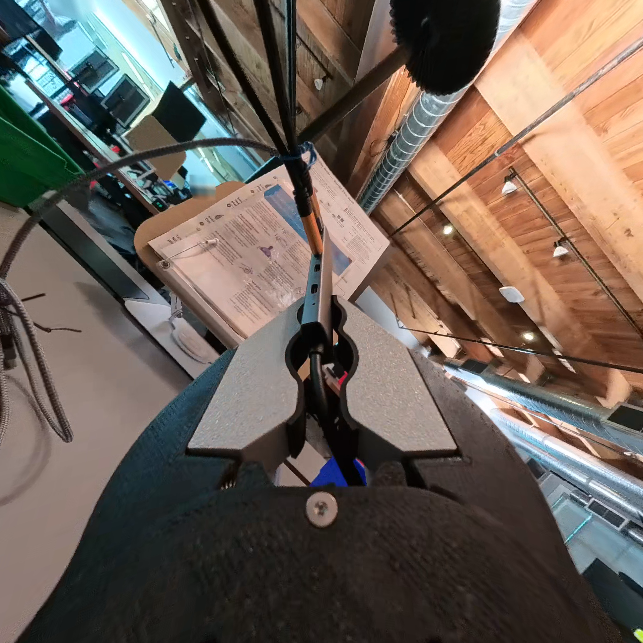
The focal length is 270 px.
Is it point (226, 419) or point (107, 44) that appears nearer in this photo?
point (226, 419)

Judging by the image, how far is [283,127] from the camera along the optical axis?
0.352 feet

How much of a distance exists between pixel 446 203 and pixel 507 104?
1258 mm

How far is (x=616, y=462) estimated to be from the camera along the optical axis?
4759 mm

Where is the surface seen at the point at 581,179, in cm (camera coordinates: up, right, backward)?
(107.1, 195.4, -202.7)

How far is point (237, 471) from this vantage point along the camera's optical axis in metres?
0.06

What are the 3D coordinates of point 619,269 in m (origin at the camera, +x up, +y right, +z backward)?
(0.422, 2.414, -2.184)

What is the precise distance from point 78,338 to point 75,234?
30.7 centimetres

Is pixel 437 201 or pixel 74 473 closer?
pixel 74 473

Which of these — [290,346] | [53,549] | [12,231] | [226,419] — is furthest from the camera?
[12,231]

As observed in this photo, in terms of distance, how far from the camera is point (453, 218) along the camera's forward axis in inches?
128.22

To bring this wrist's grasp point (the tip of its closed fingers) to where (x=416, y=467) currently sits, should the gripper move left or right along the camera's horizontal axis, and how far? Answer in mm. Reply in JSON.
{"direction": "right", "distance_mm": 21}

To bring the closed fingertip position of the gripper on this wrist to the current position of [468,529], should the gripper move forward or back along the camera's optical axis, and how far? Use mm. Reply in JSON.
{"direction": "back", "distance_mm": 106}

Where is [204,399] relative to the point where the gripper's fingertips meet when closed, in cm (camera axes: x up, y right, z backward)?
(-3.6, -3.3, 7.7)

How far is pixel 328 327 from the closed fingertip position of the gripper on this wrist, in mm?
50

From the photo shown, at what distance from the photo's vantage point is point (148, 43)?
471.1 cm

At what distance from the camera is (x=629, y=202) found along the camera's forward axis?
205.5 cm

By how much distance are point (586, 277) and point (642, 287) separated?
0.82 m

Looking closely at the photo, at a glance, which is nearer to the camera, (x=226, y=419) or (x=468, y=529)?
(x=468, y=529)

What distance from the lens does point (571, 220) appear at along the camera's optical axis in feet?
8.56

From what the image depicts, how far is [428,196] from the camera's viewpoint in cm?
394.8

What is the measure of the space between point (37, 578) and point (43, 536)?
0.02 m

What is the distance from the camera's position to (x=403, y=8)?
0.89 m

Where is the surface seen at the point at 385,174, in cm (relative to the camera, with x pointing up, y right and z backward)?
(162.2, 70.6, -298.6)

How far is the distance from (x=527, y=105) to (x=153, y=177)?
9.062 ft

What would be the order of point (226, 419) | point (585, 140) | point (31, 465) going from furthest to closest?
point (585, 140) → point (31, 465) → point (226, 419)

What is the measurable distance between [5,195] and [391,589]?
591 mm
